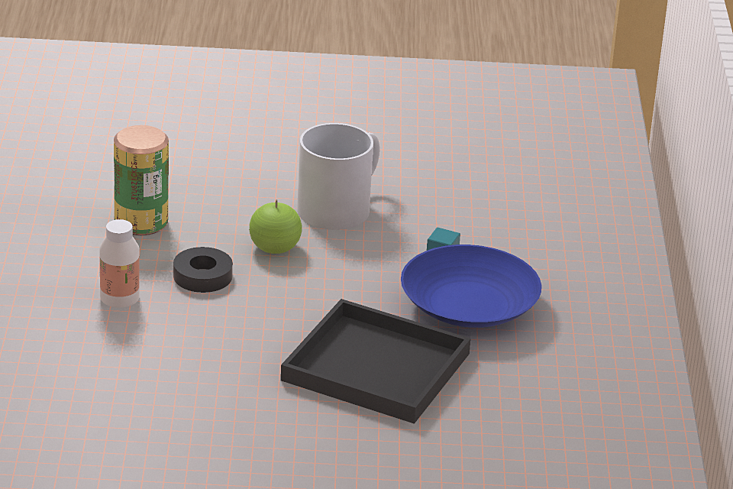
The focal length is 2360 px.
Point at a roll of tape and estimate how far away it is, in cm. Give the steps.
Location: (201, 278)
Endpoints: (173, 269), (232, 269)
Apparent size = 232 - 173 = 59 px
Physical size: about 6.9 cm
Depth = focal length * physical size / apparent size = 2360 * 6.9 / 59 = 276.0 cm
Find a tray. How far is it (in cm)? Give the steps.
Location: (376, 361)
Endpoints: (306, 337), (446, 382)
Apparent size = sqrt((446 - 306)^2 + (382 - 337)^2) = 147 px
Physical size: about 17.0 cm
Depth = focal length * physical size / apparent size = 2360 * 17.0 / 147 = 272.9 cm
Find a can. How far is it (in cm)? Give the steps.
Location: (141, 178)
Endpoints: (141, 125), (141, 234)
Apparent size = 234 - 125 = 109 px
Physical size: about 13.3 cm
Depth = focal length * physical size / apparent size = 2360 * 13.3 / 109 = 288.0 cm
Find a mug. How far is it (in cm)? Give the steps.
Location: (336, 175)
Endpoints: (336, 229), (340, 123)
Apparent size = sqrt((340 - 336)^2 + (229 - 123)^2) = 106 px
Physical size: about 13.5 cm
Depth = focal length * physical size / apparent size = 2360 * 13.5 / 106 = 300.6 cm
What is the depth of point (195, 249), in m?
2.830
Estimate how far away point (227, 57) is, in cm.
328.7
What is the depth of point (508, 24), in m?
5.019
